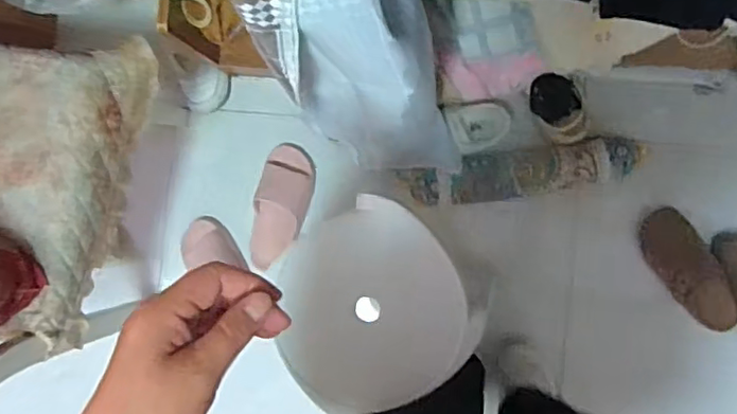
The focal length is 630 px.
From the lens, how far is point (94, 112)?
860 millimetres

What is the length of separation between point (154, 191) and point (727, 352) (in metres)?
1.084

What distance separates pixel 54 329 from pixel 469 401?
63.1cm

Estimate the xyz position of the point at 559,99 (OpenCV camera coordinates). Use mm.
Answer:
(332, -189, 1106)

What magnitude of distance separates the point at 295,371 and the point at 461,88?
59.6cm

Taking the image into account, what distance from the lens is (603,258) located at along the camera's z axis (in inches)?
45.29

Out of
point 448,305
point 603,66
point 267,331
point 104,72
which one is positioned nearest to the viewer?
point 267,331

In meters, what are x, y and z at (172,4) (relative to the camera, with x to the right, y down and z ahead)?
(-0.298, -0.308, 0.946)

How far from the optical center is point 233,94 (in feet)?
4.039

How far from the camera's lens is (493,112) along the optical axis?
3.730 feet

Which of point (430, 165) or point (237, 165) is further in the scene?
point (237, 165)

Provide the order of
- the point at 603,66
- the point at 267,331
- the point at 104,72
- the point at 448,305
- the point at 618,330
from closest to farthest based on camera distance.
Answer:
1. the point at 267,331
2. the point at 448,305
3. the point at 104,72
4. the point at 603,66
5. the point at 618,330

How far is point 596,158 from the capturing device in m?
1.109

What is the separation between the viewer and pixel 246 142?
1.265 meters

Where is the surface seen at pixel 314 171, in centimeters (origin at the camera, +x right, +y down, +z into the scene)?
(-10.4, -7.0, 121.0)

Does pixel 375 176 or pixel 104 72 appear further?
pixel 375 176

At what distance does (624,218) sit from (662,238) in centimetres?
6.9

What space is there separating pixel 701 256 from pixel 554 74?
398mm

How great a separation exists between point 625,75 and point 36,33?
44.18 inches

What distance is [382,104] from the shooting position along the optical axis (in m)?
0.785

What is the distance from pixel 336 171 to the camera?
1194 mm

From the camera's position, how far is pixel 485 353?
1.137 m
